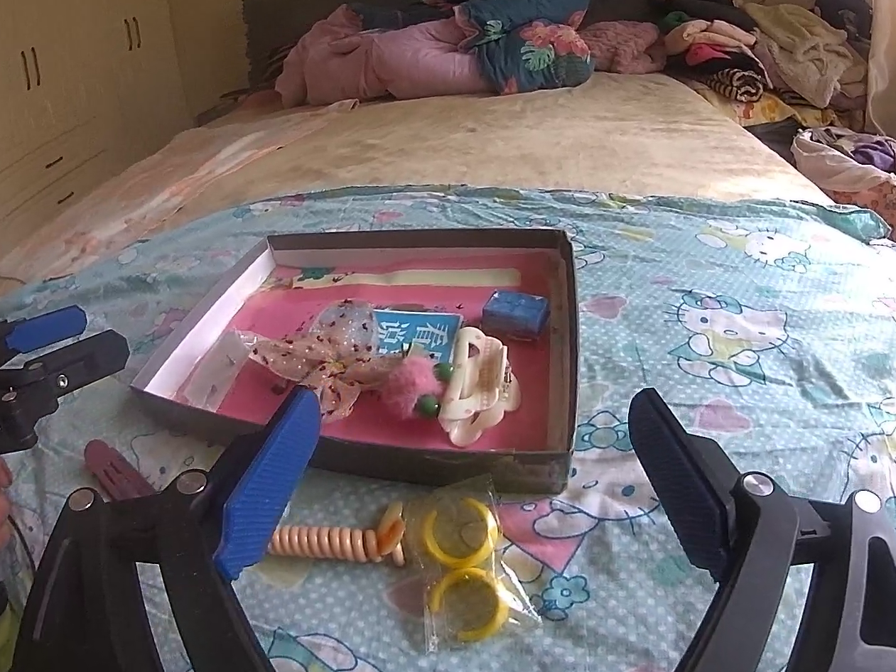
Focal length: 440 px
the blue block width: 45 millimetres
shallower of the box and the bed cover: The bed cover
the blue block depth from viewpoint: 296 millimetres
